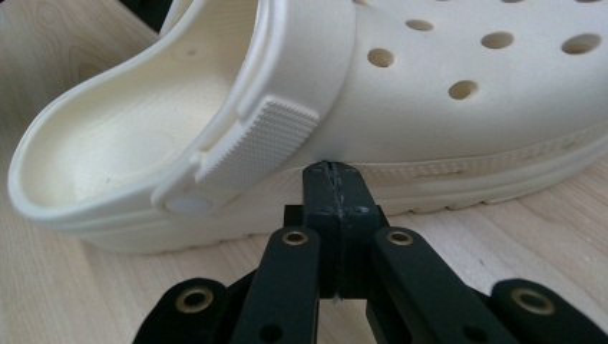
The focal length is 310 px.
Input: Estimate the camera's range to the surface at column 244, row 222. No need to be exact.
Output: approximately 13 centimetres
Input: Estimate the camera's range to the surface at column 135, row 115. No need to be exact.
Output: approximately 16 centimetres
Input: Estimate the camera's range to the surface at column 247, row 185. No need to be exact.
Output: approximately 10 centimetres
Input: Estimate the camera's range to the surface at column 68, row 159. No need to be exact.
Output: approximately 15 centimetres
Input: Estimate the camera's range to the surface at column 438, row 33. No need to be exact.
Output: approximately 9 centimetres
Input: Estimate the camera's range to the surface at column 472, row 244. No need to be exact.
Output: approximately 13 centimetres
